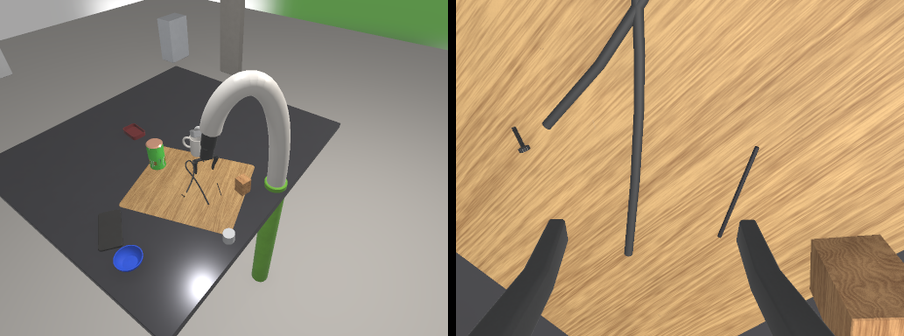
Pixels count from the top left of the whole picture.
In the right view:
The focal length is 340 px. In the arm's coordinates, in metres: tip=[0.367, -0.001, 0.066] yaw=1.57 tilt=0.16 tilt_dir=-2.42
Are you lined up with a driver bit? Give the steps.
Driver bit: at (738, 191)
Going straight down, the gripper lands at: (668, 142)
Offset right in the picture ≈ 0.045 m
Offset up in the picture ≈ -0.030 m
Picture right, in the arm's axes = (cos(yaw), sin(yaw)) = (cos(1.57), sin(1.57)) = (0.001, 1.000)
Picture up, in the arm's axes = (-sin(yaw), cos(yaw)) = (-1.000, 0.001)
Move = offset right · picture right + offset up · picture up = 0.045 · (0.001, 1.000) + (-0.030) · (-1.000, 0.001) = (0.030, 0.045) m
Goal = tip + move = (0.367, -0.001) + (0.030, 0.045) = (0.397, 0.044) m
Distance to move = √(0.030² + 0.045²) = 0.054 m
Lined up (within 0.02 m)? 0.054 ≥ 0.02, so no
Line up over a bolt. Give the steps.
Bolt: at (519, 139)
Going straight down, the gripper lands at: (668, 142)
Offset right in the picture ≈ -0.093 m
Offset up in the picture ≈ -0.001 m
Picture right, in the arm's axes = (cos(yaw), sin(yaw)) = (cos(1.57), sin(1.57)) = (0.001, 1.000)
Picture up, in the arm's axes = (-sin(yaw), cos(yaw)) = (-1.000, 0.001)
Move = offset right · picture right + offset up · picture up = -0.093 · (0.001, 1.000) + (-0.001) · (-1.000, 0.001) = (0.001, -0.093) m
Goal = tip + move = (0.367, -0.001) + (0.001, -0.093) = (0.368, -0.094) m
Distance to move = √(0.001² + (-0.093)²) = 0.093 m
Lined up to begin with (within 0.02 m)? 0.093 ≥ 0.02, so no
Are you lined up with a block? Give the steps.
Block: at (859, 291)
Going straight down, the gripper lands at: (668, 142)
Offset right in the picture ≈ 0.107 m
Offset up in the picture ≈ -0.062 m
Picture right, in the arm's axes = (cos(yaw), sin(yaw)) = (cos(1.57), sin(1.57)) = (0.001, 1.000)
Picture up, in the arm's axes = (-sin(yaw), cos(yaw)) = (-1.000, 0.001)
Move = offset right · picture right + offset up · picture up = 0.107 · (0.001, 1.000) + (-0.062) · (-1.000, 0.001) = (0.062, 0.107) m
Goal = tip + move = (0.367, -0.001) + (0.062, 0.107) = (0.429, 0.106) m
Distance to move = √(0.062² + 0.107²) = 0.124 m
Lined up (within 0.02 m)? 0.124 ≥ 0.02, so no
